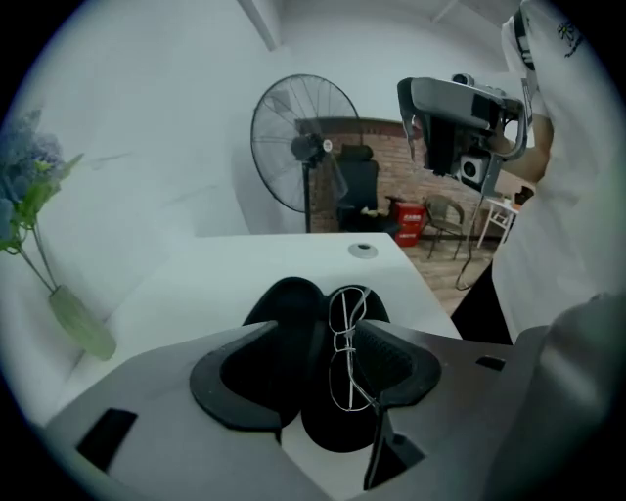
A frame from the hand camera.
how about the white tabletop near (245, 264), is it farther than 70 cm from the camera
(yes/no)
No
